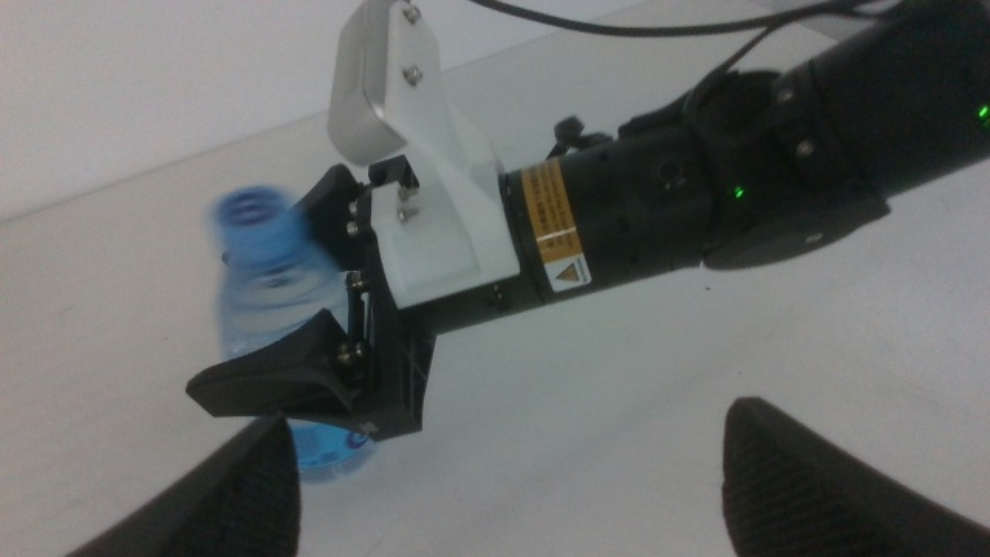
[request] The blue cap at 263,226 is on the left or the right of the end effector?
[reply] Should be left.
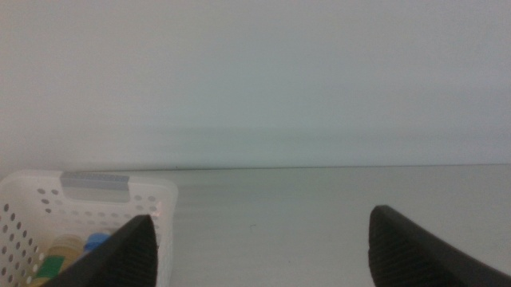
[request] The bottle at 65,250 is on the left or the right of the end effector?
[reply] Should be left.
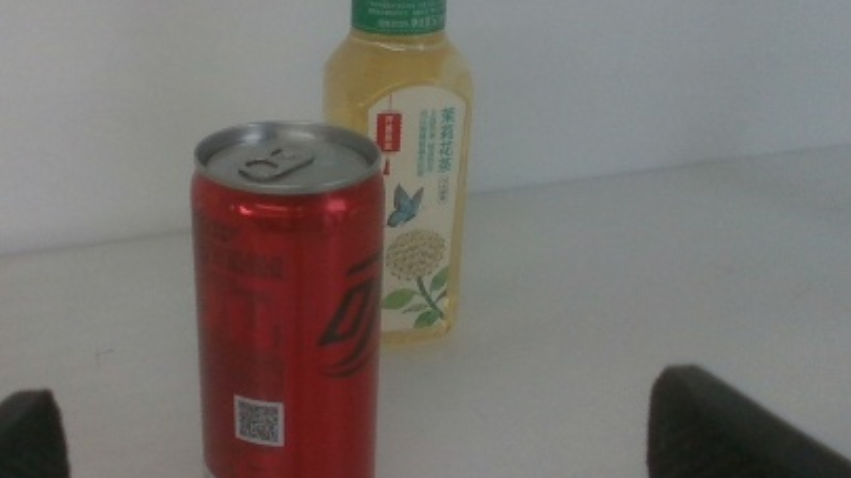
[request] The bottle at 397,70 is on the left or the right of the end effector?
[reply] Should be right.
